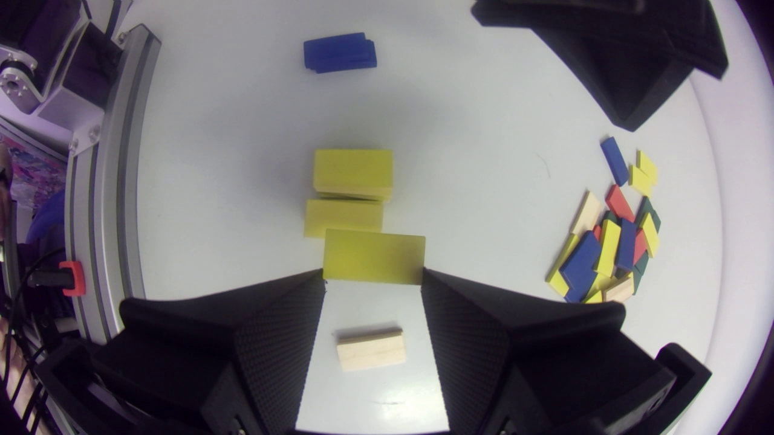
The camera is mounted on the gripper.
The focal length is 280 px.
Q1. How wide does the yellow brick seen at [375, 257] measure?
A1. Looks like 0.025 m.

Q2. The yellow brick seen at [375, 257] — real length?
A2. Roughly 0.051 m at its longest.

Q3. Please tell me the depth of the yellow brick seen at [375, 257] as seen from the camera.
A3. About 0.139 m from the camera.

